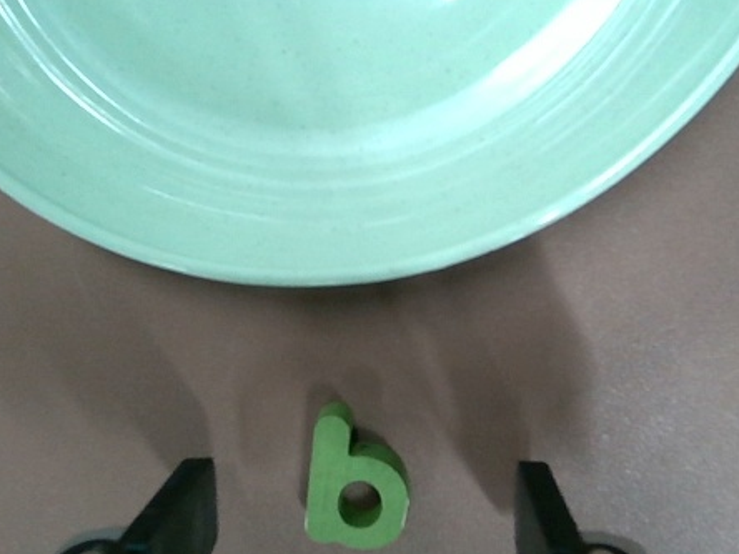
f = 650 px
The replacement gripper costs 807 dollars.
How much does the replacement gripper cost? 807 dollars
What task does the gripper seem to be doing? It seems to be picking up or placing a small green letter near a plate.
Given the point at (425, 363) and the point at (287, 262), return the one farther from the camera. the point at (425, 363)
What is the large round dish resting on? The dish is resting on a brownish-grey surface.
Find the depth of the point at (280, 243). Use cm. about 12.9 centimeters
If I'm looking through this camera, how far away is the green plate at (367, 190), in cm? about 13.6 centimeters
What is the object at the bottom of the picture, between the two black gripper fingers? A green letter b
